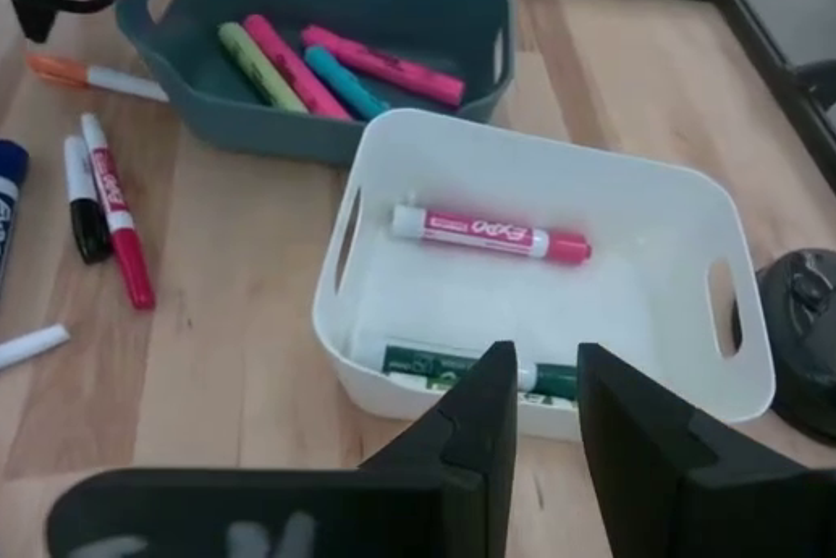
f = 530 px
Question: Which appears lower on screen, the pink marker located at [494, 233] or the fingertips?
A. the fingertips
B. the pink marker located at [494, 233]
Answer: A.

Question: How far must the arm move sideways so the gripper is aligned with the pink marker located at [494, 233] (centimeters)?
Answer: Left by 1.4 cm.

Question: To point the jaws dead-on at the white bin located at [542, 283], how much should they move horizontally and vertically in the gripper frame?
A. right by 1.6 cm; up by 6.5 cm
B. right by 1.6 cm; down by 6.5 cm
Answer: B.

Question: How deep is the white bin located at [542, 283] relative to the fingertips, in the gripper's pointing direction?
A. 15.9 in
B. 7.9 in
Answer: B.

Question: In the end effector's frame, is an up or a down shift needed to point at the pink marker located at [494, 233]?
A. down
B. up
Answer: A.

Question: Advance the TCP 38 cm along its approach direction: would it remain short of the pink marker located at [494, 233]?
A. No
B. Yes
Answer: A.

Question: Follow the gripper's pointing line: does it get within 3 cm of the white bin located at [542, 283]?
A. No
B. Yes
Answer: A.

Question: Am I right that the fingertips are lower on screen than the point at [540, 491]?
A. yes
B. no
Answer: B.

